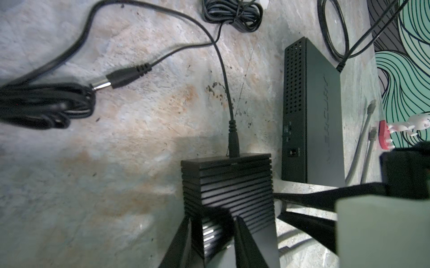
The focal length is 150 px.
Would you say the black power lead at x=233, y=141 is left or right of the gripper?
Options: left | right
right
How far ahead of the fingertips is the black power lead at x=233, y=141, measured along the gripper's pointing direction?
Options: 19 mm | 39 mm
39 mm
